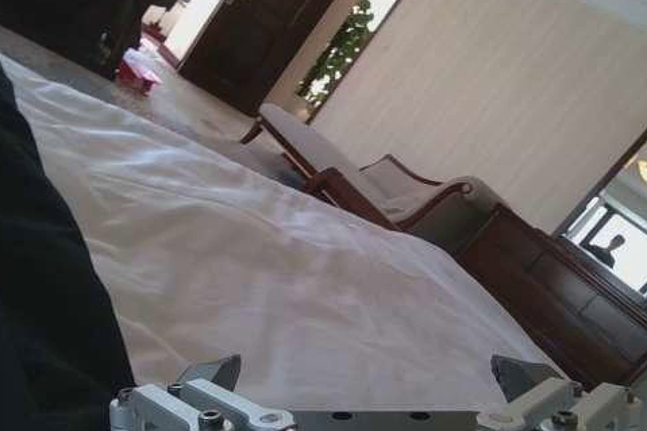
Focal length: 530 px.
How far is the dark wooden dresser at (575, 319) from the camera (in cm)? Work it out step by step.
Physical span ≈ 110.9 cm
Edge pixels: (473, 240), (643, 371)
Apparent span = √((643 - 473)² + (371 - 240)²) = 215 px
Depth = focal length × physical span / apparent span = 530 × 110.9 / 215 = 273.4 cm
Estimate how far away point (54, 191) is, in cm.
38.7
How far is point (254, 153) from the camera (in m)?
4.087
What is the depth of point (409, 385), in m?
0.605
